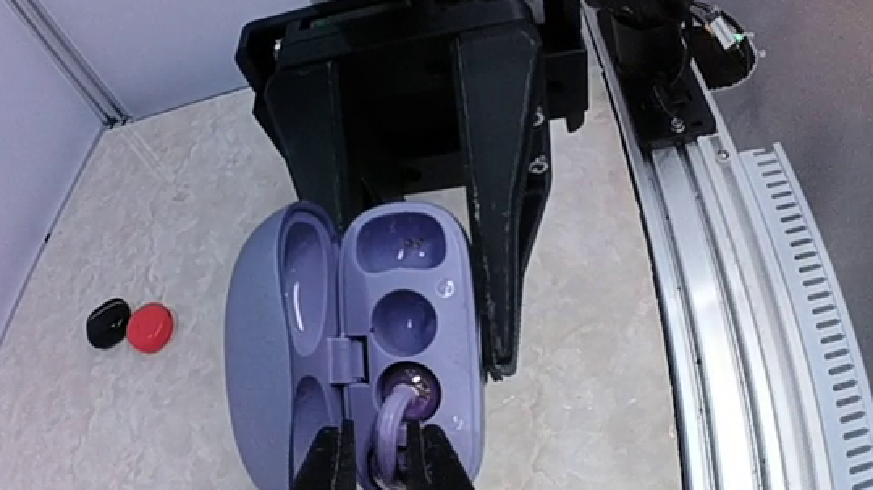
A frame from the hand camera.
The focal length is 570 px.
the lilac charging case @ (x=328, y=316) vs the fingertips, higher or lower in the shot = higher
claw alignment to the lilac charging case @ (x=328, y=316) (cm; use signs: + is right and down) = [-1.0, -1.1]
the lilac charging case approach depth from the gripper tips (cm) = 2.4
